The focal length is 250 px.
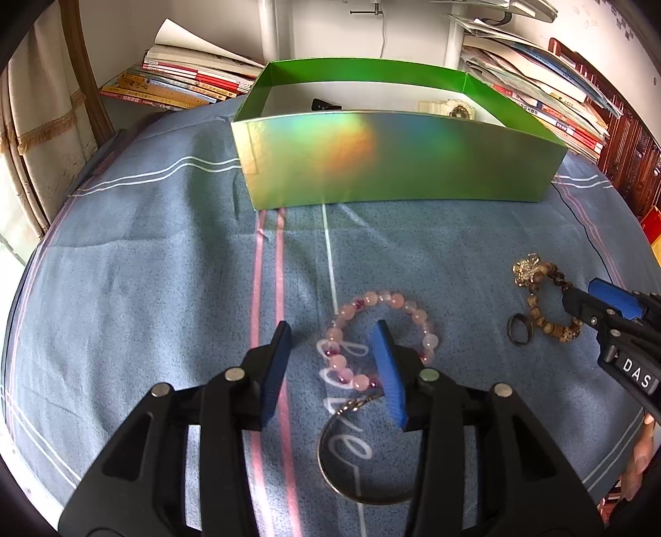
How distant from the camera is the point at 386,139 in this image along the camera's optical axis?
138 mm

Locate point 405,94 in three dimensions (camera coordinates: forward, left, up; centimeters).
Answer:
(27.5, -9.9, 22.4)

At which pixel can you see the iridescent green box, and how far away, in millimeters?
[396,161], 152 millimeters

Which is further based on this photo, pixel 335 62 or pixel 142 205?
pixel 335 62

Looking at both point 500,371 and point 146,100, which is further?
point 146,100

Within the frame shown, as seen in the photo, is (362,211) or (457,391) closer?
(457,391)

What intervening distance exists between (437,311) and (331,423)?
3.27 inches

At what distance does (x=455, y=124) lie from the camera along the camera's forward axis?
0.419 feet

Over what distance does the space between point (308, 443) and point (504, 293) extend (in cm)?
14.6

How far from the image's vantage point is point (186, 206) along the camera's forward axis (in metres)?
0.178

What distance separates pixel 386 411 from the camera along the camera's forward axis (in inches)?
4.11

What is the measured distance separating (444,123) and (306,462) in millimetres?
198

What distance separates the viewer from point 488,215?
17.8 cm

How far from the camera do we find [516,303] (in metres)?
0.133

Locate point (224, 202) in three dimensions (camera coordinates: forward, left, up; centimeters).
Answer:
(18.7, 8.4, 4.8)

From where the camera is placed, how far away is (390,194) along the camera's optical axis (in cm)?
17.8

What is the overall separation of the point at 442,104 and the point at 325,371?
30.6 cm

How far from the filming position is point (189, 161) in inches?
8.57
